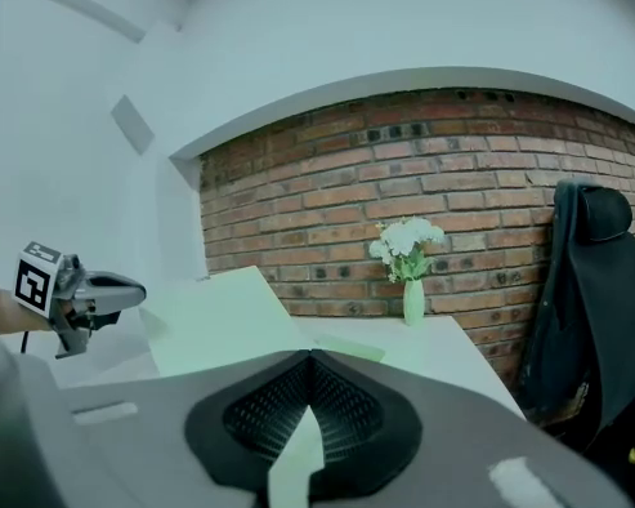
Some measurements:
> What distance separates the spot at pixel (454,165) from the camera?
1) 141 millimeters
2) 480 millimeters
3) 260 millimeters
2) 480 millimeters
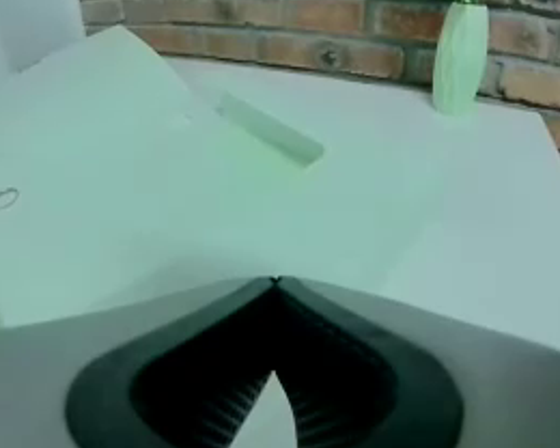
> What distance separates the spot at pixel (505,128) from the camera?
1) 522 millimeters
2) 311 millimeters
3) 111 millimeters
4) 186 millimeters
2) 311 millimeters
